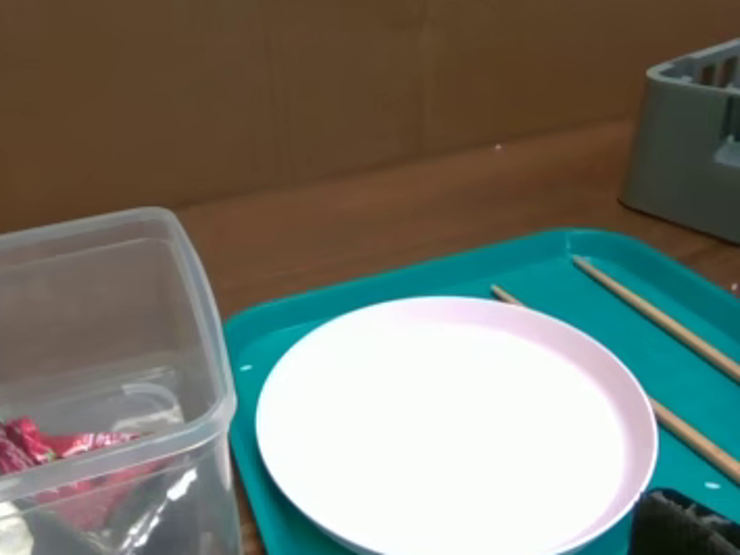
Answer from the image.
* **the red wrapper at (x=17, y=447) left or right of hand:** left
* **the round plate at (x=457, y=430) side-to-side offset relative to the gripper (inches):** right 3.0
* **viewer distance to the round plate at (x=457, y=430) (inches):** 13.3
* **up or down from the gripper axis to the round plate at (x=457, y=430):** down
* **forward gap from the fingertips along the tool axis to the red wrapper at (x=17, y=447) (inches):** 7.8
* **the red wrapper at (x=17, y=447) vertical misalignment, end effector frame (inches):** down 6.2
